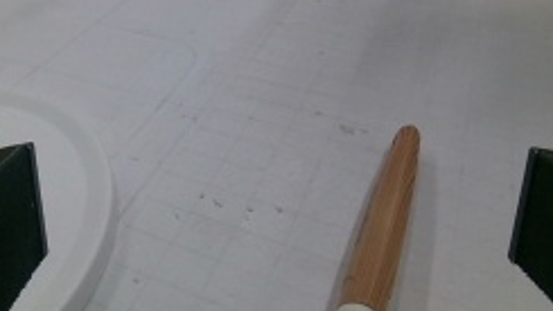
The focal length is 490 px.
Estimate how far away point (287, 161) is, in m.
0.26
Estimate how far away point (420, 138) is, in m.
0.28
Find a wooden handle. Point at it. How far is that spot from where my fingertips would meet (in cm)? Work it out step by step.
Where the fingertips would meet: pixel (270, 170), depth ≈ 11.4 cm
Wooden handle: pixel (373, 271), depth ≈ 18.3 cm
Ahead = object depth − fingertip depth = 18.3 − 11.4 = 6.9 cm
Right of the fingertips ≈ 4.5 cm
Down from the fingertips ≈ 4.3 cm
Distance = √(ahead² + right² + down²) = √(6.9² + 4.5² + 4.3²) = 9.3 cm
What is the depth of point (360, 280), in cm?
18.1
